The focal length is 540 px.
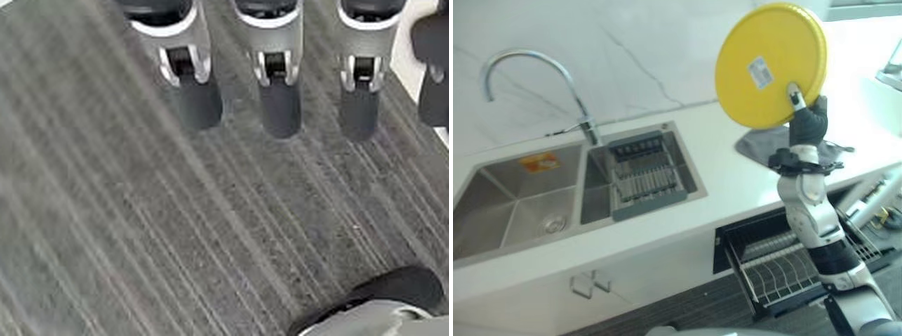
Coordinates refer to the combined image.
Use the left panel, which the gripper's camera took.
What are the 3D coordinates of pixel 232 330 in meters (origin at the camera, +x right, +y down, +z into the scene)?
(0.007, 0.187, 0.629)

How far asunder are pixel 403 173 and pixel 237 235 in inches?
8.32

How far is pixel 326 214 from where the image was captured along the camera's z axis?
636 millimetres

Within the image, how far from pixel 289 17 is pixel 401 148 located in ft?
1.719

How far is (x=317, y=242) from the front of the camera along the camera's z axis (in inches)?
24.81

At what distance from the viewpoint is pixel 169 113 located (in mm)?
697

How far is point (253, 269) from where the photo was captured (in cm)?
63.9

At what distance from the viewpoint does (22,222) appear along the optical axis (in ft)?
2.302

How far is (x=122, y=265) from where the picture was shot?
0.668 meters

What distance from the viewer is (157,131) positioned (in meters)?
0.694

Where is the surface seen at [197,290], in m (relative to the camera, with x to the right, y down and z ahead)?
(-0.031, 0.142, 0.646)

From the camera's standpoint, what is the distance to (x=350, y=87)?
7.90 inches

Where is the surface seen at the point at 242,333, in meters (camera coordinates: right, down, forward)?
(0.019, 0.191, 0.626)

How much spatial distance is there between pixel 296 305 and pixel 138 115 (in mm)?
293

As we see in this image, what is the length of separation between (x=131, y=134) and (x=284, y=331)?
294 millimetres

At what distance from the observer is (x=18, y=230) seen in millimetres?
700

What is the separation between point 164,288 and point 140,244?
0.191 ft

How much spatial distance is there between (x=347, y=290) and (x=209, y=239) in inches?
6.77
